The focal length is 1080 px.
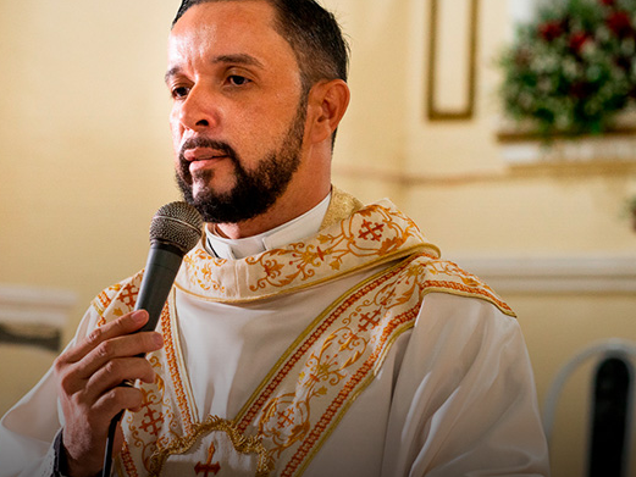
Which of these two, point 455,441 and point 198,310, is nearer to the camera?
point 455,441

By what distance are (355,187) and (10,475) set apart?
3327 mm

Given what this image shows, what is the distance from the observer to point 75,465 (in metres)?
1.66

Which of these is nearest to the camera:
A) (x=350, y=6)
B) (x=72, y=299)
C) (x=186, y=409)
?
(x=186, y=409)

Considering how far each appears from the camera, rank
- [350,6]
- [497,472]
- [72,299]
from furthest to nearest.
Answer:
[350,6]
[72,299]
[497,472]

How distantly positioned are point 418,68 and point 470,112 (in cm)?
35

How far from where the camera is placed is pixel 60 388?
1582 millimetres

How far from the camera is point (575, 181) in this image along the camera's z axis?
202 inches

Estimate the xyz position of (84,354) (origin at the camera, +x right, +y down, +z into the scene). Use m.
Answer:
(-0.33, 0.17, 1.53)

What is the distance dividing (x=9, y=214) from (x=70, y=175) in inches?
16.0

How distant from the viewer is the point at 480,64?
541 cm

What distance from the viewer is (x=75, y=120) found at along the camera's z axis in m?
5.31

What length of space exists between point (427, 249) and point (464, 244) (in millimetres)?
3387

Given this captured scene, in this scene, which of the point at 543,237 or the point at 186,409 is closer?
the point at 186,409

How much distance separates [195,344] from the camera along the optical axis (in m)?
1.88

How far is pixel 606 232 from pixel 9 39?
3.12 m

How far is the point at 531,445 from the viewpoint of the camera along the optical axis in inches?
61.6

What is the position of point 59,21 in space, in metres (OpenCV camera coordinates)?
(-1.30, -1.09, 5.38)

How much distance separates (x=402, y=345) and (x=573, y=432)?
3285mm

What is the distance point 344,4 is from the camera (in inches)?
191

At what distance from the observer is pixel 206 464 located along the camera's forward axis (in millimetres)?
1710

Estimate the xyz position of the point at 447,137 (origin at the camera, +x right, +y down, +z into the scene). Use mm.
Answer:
(640, -502, 5403)
